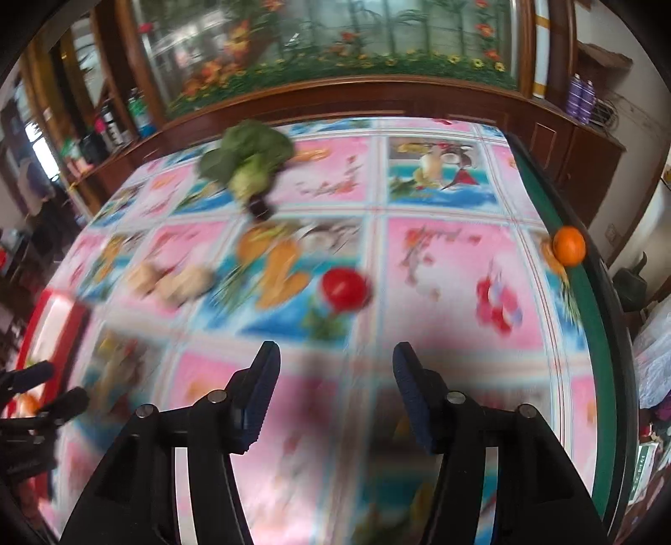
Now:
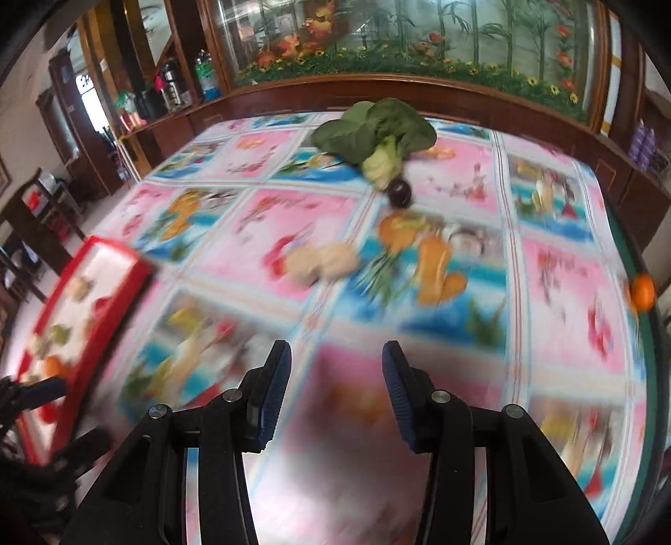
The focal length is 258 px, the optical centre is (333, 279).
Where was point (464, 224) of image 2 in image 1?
[321, 220]
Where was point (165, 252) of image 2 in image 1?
[96, 295]
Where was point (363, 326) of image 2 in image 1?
[211, 335]
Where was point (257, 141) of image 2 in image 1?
[166, 179]
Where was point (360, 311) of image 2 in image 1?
[210, 322]
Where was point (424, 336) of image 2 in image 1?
[257, 337]
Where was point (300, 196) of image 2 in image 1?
[186, 228]
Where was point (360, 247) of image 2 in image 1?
[219, 265]
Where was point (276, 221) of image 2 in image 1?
[166, 255]
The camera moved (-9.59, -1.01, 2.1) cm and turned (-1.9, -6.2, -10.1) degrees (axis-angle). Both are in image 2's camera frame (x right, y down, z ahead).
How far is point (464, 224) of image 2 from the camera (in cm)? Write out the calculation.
Match in image 1: (321, 220)
Lens distortion: too large to triangulate
Depth by eye ≈ 21.1 cm
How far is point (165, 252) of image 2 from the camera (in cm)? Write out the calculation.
Match in image 1: (96, 295)
Lens distortion: too large to triangulate
Depth by eye ≈ 24.0 cm
